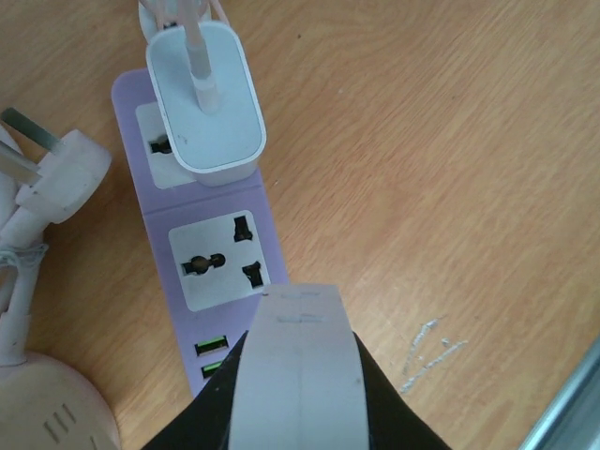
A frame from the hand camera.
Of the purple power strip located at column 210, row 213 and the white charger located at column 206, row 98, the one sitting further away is the purple power strip.
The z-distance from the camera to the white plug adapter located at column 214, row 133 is 10.4 cm.
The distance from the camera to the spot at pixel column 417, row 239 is 19.2 cm.
